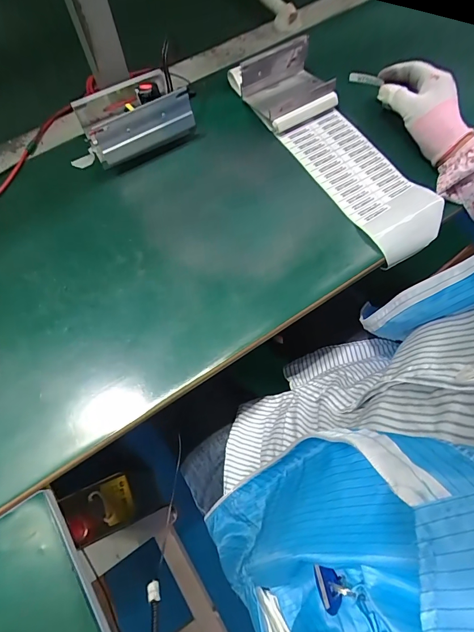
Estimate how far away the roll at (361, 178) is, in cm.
47.6
